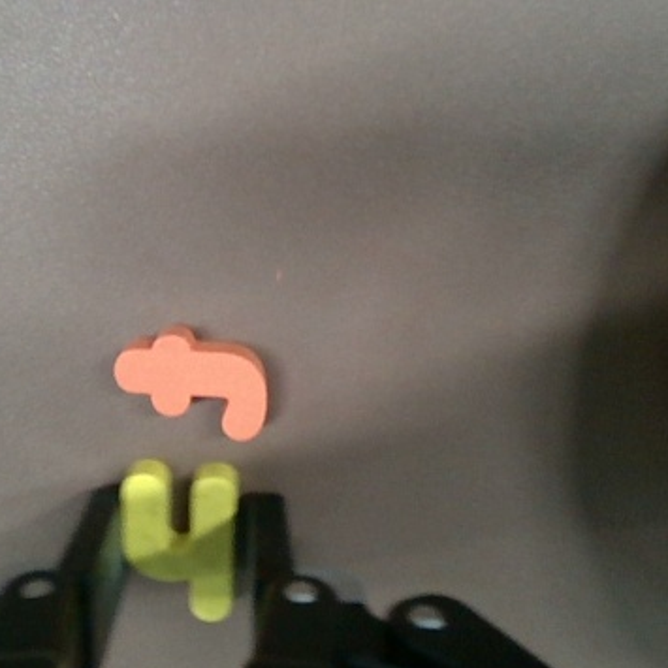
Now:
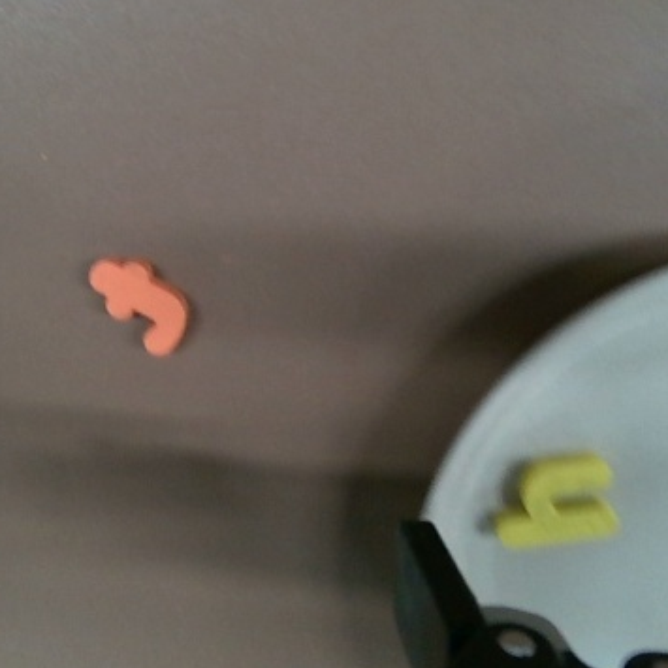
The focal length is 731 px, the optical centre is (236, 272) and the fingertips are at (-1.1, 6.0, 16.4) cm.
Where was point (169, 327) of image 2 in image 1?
[248, 397]
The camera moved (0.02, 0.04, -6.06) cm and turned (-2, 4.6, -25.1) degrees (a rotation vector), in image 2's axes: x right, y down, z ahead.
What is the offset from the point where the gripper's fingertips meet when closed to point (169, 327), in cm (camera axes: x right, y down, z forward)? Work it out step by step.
Match in image 1: (248, 397)
Lens distortion: small
With the camera's turn undone = (248, 397) rotated by (2, -4.6, 25.1) degrees = (142, 353)
Disparity in x = 142 - 169 = -27 px
Pixels from centre = 142 - 236 = -94 px
Depth = (focal length × move right - pixels from centre × move ahead) / disparity = (731 × 0.02 - (-94) × (-6.06)) / (-27) = (14.62 - 569.64) / (-27) = -555.02 / (-27) = 20.6 cm
Right of the camera = (x - centre x) × depth / focal length = (169 - 236) × 20.6 / 731 = -1.9 cm
Down from the camera = (y - centre y) × depth / focal length = (327 - 272) × 20.6 / 731 = 1.5 cm
Offset = (right, down, depth) - fingertips = (-1.9, 1.5, 20.6) - (-1.1, 6.0, 16.4) = (-0.8, -4.5, 4.2) cm
Between the fingers? no
